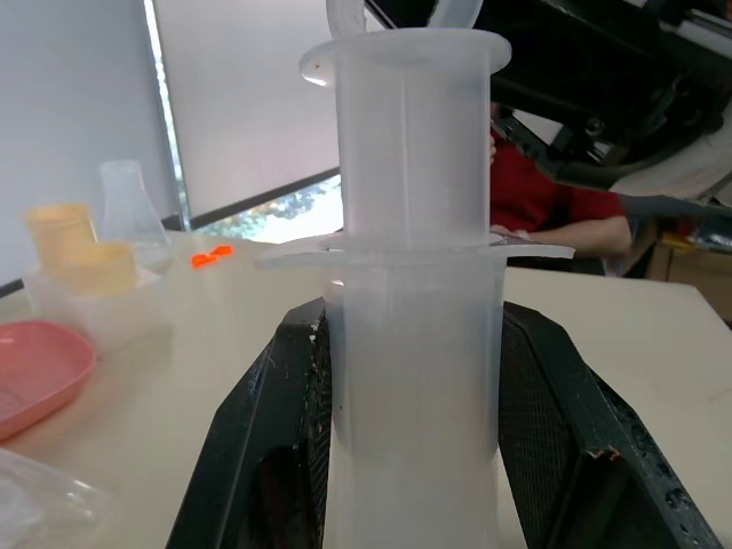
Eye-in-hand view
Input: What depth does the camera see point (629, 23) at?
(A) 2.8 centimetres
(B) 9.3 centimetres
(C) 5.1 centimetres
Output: B
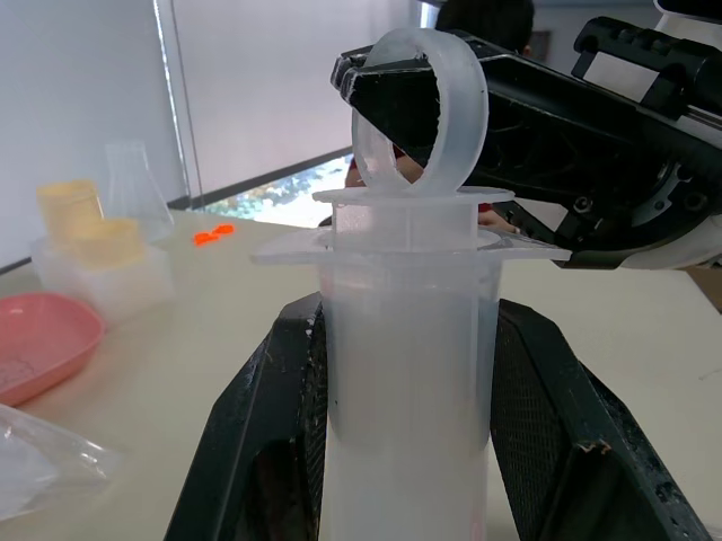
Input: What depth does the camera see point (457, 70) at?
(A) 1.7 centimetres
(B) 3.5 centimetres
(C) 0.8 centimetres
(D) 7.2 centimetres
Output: D
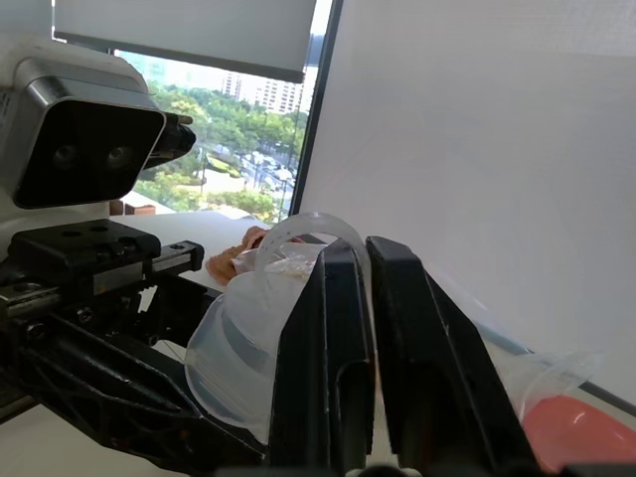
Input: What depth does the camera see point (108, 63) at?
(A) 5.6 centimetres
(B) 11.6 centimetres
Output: B
